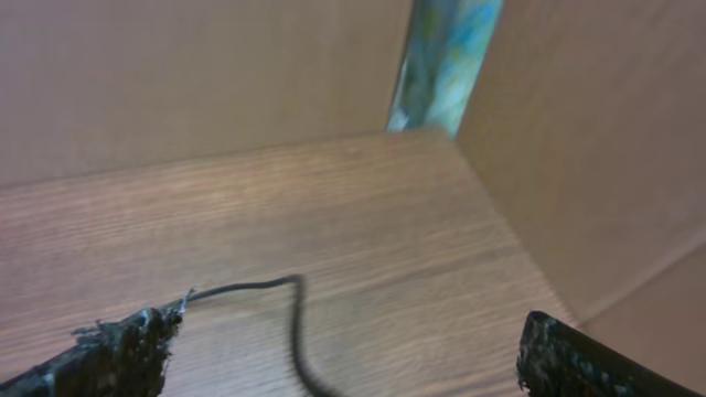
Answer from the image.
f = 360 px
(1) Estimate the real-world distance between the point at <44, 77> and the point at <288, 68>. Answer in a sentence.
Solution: The distance separating the point at <44, 77> and the point at <288, 68> is roughly 7.0 inches.
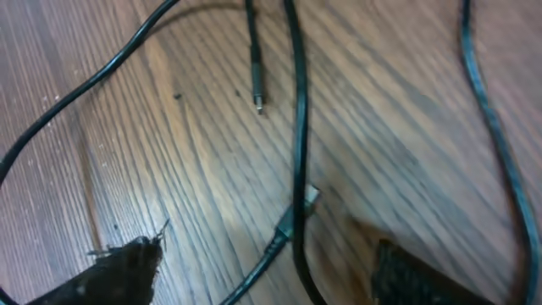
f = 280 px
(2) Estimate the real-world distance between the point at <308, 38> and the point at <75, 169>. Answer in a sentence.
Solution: The distance separating the point at <308, 38> and the point at <75, 169> is roughly 6.7 inches.
